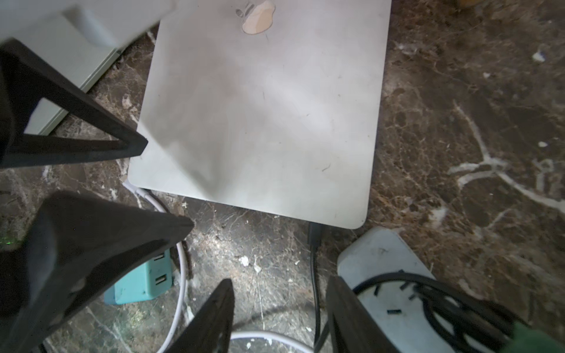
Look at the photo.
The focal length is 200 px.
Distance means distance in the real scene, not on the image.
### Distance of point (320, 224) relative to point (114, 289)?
173 mm

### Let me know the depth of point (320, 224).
152 mm

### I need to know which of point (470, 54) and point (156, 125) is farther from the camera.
point (156, 125)

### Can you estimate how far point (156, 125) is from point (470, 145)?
254 mm

